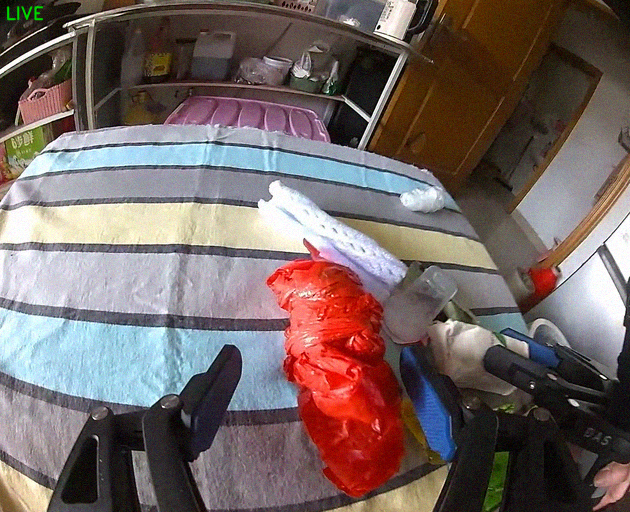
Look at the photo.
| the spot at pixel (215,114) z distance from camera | 74.3 cm |
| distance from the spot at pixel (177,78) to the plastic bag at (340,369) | 116.6 cm |
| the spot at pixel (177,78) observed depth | 77.1 cm |
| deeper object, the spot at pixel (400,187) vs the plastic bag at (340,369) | the spot at pixel (400,187) |
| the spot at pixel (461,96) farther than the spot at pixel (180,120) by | 29.2 cm |
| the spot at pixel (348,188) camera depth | 26.7 cm |
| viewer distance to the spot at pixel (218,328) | 13.4 cm |
